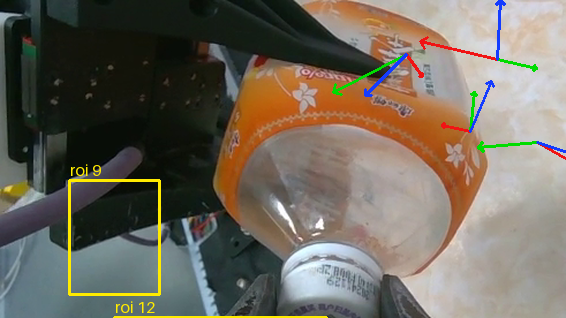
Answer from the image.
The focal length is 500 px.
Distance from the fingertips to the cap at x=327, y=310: 2.1 cm.
